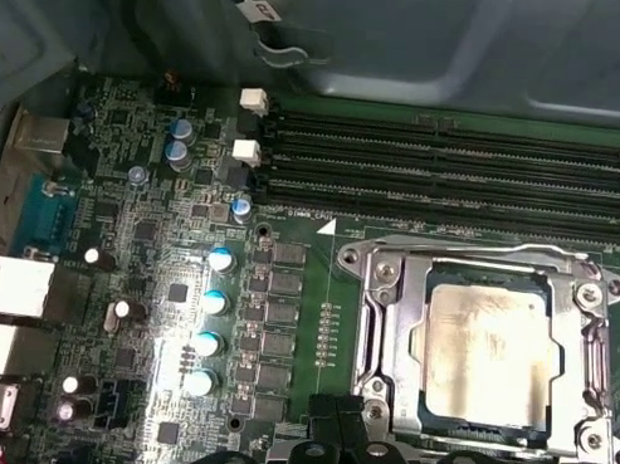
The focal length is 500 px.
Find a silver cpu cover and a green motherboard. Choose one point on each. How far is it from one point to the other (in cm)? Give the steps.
Silver cpu cover: at (483, 348), depth ≈ 16.2 cm
Green motherboard: at (161, 225), depth ≈ 18.1 cm
Difference in the image plane ≈ 11.7 cm
Depth difference = 18.1 - 16.2 = 1.9 cm
Straight-line distance = √(difference in the image plane² + depth difference²) = √(11.7² + 1.9²) = 11.9 cm
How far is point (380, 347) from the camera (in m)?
0.165
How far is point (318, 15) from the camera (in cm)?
15.9
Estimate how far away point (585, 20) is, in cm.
14.2
